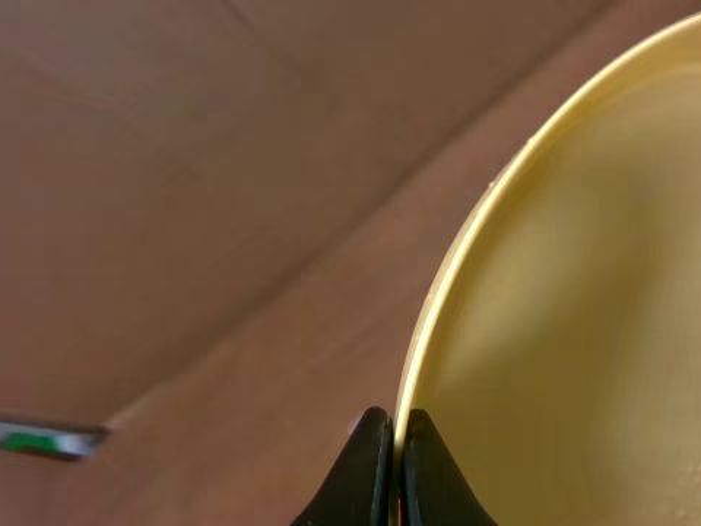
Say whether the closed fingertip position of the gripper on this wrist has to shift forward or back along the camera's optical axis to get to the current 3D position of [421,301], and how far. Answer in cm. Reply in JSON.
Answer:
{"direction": "forward", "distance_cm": 38.9}

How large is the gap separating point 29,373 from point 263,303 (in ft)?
1.15

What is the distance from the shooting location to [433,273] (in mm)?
490

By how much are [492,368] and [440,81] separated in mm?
475

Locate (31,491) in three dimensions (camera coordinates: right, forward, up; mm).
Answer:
(-563, 892, -406)

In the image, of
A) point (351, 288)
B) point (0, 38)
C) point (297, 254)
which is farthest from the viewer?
point (297, 254)

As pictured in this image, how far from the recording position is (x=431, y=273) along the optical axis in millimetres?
491

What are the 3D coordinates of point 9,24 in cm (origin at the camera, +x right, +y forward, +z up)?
(-27.7, 41.4, 19.5)

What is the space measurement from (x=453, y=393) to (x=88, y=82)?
1.573ft

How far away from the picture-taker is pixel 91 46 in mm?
435

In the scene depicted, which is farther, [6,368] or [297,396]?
[6,368]

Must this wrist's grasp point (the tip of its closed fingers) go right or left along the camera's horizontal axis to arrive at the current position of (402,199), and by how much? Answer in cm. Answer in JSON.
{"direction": "right", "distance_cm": 5.7}

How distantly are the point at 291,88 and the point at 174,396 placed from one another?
1.706 ft

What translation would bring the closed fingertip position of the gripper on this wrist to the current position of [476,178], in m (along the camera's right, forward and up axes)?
(0.130, 0.412, 0.126)

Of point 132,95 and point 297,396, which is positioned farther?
point 297,396

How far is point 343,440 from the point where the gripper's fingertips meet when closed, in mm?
404

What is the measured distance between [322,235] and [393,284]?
0.16 meters

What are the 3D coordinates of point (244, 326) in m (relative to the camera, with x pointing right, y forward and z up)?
(-0.154, 0.715, -0.093)

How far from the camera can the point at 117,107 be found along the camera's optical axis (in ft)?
1.56

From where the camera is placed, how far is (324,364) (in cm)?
54.5

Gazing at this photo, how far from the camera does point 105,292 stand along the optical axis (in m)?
0.64

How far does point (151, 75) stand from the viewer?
46.1 cm

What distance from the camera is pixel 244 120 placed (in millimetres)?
509

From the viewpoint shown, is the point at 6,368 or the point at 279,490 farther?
the point at 6,368

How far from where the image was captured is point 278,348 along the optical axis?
62.7cm

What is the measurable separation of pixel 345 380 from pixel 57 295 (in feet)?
1.28

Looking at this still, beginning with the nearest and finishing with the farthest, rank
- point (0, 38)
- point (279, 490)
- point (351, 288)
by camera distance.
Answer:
point (0, 38) < point (279, 490) < point (351, 288)
